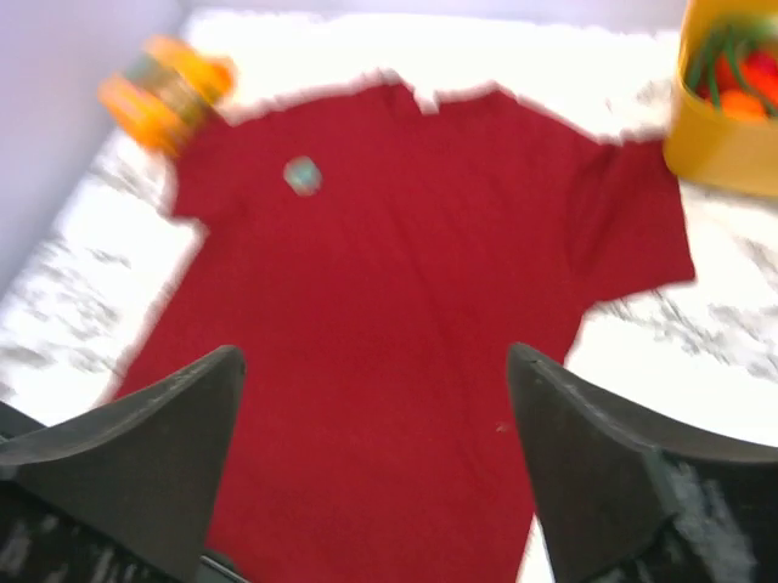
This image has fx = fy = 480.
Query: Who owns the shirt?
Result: The photo can't show who owns the shirt.
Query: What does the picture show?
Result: A dark red shirt lies on a white marbled surface between two dark gripper fingers, with a yellow container of colourful items at the upper right and a blurry orange object at the upper left.
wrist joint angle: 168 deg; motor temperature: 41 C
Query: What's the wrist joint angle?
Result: The wrist joint angle is 168 degrees.
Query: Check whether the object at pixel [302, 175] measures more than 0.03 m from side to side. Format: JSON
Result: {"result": true}
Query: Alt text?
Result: A robot gripper over a dark red shirt spread on a white marbled surface.
